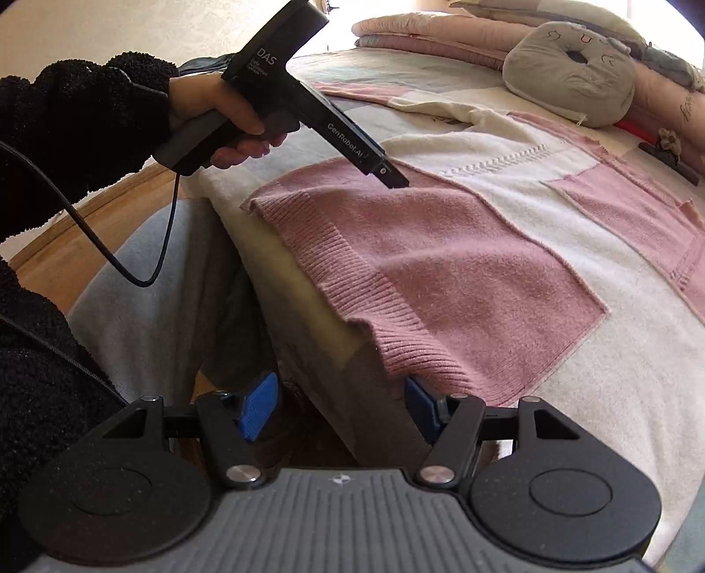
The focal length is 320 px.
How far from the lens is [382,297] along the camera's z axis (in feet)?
0.676

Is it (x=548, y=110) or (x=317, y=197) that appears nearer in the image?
(x=317, y=197)

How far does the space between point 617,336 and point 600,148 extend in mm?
389

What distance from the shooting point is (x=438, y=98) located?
476mm

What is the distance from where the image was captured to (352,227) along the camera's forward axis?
0.824ft

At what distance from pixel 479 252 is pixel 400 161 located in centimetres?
15.6

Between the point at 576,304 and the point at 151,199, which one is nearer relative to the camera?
the point at 576,304

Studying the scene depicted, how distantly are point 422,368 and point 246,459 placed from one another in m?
0.118

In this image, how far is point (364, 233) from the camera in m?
0.247

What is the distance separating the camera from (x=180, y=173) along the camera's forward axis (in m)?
0.254

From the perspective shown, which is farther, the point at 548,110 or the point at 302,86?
the point at 548,110

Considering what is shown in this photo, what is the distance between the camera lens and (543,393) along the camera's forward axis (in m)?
0.148

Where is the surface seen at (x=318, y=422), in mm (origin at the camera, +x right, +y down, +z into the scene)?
(-44, 230, 601)

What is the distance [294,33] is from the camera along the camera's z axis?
0.164 m

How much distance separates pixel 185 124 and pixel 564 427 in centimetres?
30.2

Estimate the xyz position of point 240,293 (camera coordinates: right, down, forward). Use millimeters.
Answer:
(-134, -13, 425)

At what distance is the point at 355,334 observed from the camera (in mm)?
198

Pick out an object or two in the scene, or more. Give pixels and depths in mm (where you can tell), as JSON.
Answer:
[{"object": "sweater", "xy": [441, 247], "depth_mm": 229}, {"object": "black cable", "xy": [110, 260]}]
